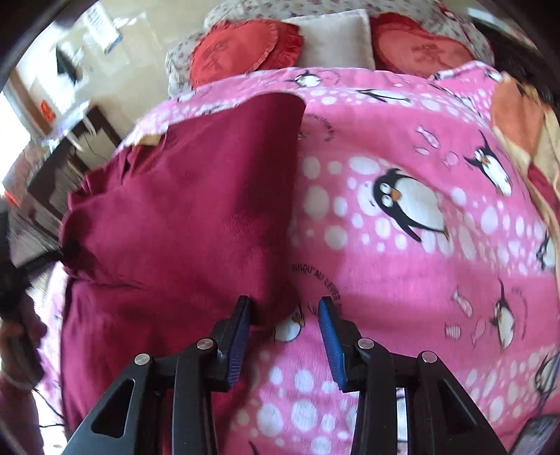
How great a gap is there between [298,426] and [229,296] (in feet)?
0.321

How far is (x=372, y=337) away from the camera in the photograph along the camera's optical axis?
0.363 ft

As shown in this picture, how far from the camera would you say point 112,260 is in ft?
0.576

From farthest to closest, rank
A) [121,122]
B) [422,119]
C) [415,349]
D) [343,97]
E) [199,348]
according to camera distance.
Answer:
[121,122], [343,97], [422,119], [415,349], [199,348]

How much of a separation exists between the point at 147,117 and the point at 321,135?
33.7 cm

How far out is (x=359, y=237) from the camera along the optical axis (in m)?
0.123

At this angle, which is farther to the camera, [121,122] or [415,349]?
[121,122]

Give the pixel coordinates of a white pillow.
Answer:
(333,39)

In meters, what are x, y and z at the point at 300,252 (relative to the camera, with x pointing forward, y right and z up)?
(0.137, 0.012, -0.003)

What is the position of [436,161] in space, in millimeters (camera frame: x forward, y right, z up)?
(126, 121, 68)

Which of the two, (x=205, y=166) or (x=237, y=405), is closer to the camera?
(x=237, y=405)

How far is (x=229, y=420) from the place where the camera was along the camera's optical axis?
4.48 inches

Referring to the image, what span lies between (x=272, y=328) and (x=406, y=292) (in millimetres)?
87

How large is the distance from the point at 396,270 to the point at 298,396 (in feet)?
0.319

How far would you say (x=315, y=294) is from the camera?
0.129 meters

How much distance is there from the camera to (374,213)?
120mm

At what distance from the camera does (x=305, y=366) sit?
0.118 metres

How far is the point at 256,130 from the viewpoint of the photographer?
0.124 m
